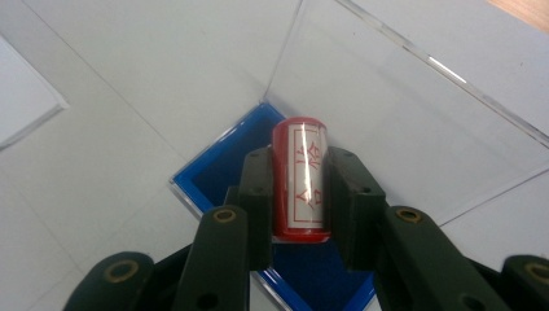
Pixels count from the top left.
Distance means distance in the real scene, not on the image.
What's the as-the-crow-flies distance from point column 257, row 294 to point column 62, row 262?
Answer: 12.2 cm
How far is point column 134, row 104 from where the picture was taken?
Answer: 21.4 cm
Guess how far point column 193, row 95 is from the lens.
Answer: 21.9 cm
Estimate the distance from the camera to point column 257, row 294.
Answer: 17.1 cm
